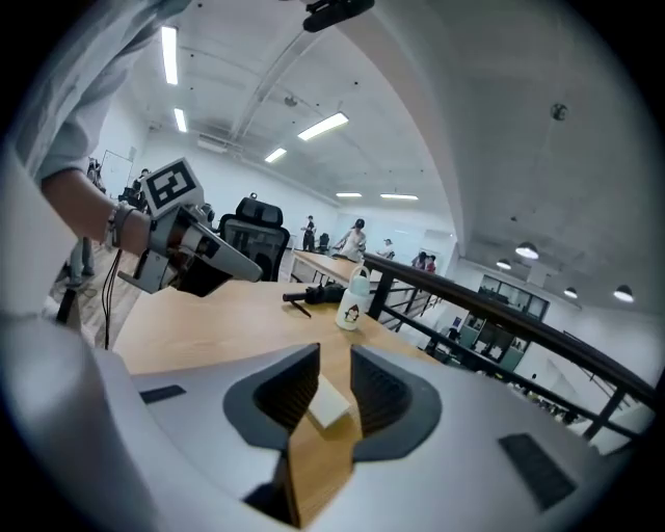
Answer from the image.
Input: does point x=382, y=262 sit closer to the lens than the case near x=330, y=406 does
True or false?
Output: False
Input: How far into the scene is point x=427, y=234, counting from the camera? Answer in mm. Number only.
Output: 4561
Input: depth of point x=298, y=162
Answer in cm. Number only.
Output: 510.8
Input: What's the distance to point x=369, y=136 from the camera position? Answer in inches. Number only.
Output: 116.7
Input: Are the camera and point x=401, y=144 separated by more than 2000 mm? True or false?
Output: True
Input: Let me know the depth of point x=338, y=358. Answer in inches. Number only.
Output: 14.2
